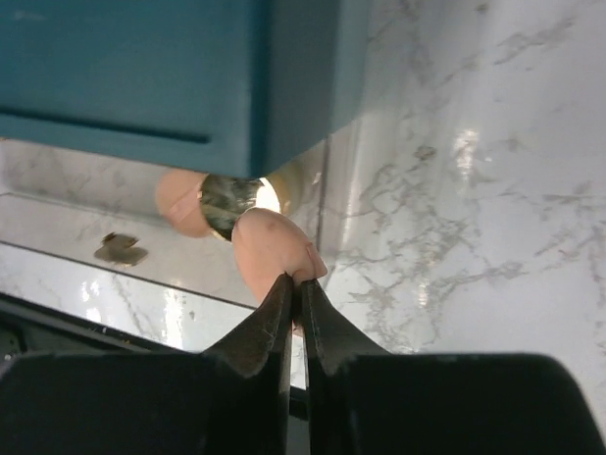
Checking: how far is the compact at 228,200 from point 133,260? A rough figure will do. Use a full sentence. As the crow flies, the compact at 228,200 to point 133,260 is 4 inches.
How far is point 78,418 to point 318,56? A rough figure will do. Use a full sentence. The actual distance between point 78,418 and point 318,56 is close to 5 inches.
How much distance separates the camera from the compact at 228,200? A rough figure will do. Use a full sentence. The photo places the compact at 228,200 at a depth of 9 inches.
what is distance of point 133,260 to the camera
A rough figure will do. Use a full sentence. Along the camera's viewing axis, point 133,260 is 11 inches out.
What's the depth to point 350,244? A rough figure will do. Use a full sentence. The estimated depth of point 350,244 from the camera is 11 inches.
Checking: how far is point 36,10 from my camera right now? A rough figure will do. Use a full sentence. The camera sees point 36,10 at a depth of 4 inches.
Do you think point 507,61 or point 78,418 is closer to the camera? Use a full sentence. Comparing how far point 507,61 and point 78,418 are from the camera, the nearer is point 78,418.
